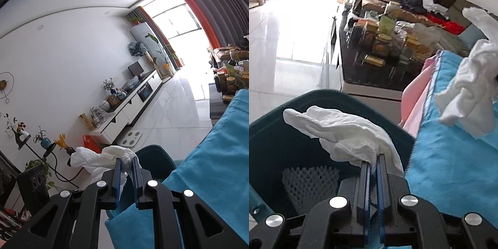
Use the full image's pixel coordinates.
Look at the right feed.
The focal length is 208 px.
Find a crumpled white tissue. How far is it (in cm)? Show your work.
Location: (343, 133)
Edges: (338, 162), (352, 114)
Size in pixels = √((352 - 338)² + (162 - 114)²) = 50 px
Actual size ≈ 3.1 cm
Distance from the camera = focal length · actual size / size in pixels = 208 · 3.1 / 50 = 12.9 cm
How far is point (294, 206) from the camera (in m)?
0.268
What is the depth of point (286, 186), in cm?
28.5
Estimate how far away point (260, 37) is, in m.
1.695
